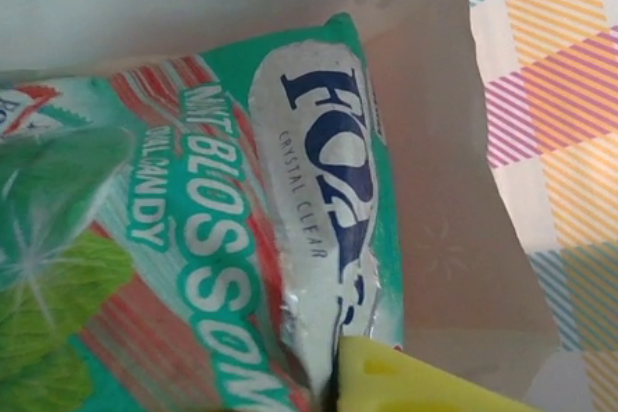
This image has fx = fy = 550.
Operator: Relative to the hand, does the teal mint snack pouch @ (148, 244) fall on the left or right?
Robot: left
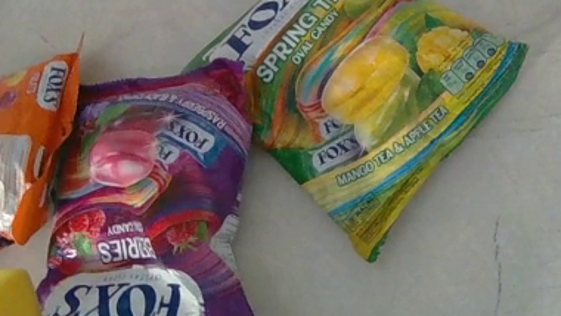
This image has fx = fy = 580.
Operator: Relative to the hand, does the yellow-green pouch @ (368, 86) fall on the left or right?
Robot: right
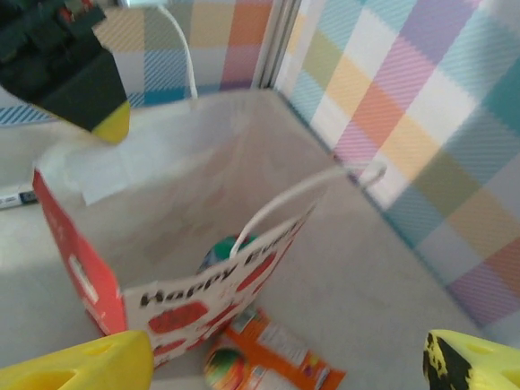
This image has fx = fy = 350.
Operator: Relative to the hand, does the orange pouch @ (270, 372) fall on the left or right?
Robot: left
